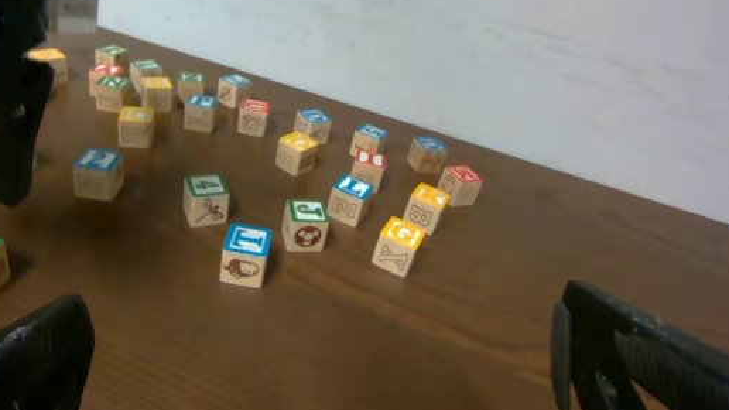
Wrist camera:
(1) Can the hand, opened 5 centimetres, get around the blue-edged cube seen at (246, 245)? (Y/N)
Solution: Y
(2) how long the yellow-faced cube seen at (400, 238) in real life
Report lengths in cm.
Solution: That's around 4.2 centimetres.
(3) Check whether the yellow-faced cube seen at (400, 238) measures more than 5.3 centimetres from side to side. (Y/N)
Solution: N
